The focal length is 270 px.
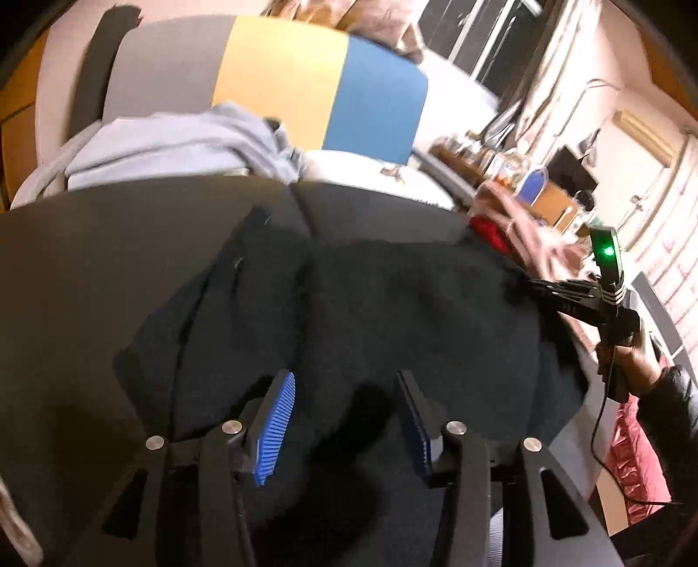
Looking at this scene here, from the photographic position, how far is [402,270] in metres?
0.24

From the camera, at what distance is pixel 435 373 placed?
0.573 ft

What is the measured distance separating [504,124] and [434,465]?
1.81 metres

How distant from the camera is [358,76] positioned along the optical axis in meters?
0.65

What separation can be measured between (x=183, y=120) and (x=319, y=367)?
2.333ft

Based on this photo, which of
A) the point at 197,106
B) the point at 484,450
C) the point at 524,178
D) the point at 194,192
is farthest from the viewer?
the point at 524,178

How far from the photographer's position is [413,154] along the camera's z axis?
0.94m

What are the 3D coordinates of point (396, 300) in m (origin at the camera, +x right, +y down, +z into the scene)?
(0.042, -0.002, 0.209)

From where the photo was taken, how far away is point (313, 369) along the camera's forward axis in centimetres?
14.8

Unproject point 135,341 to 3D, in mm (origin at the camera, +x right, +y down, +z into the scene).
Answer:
(-135, 25, 136)

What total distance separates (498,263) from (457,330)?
0.643 feet

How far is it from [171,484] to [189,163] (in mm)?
577

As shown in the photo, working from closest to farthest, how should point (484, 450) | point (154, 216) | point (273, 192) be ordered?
point (484, 450)
point (154, 216)
point (273, 192)

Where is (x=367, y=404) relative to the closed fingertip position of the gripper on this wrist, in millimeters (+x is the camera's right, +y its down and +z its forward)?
(14, 22, 13)

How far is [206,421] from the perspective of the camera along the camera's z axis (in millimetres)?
109

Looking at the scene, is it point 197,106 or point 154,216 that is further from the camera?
point 197,106

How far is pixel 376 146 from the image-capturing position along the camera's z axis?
2.754ft

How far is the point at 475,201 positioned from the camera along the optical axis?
469 millimetres

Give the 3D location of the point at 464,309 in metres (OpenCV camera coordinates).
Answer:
(0.110, 0.005, 0.227)

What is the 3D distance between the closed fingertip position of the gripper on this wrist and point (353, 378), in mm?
23

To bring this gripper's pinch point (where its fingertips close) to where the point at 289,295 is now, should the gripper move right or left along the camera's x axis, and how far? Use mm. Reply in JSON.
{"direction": "left", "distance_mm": 37}

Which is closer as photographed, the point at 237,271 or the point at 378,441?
the point at 378,441

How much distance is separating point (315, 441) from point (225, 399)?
0.05m

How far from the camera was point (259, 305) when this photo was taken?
16.9 cm

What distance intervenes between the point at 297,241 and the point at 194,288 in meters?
0.10

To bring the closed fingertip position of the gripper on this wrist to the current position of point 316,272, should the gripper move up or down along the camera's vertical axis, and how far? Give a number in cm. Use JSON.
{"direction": "up", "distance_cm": 5.8}
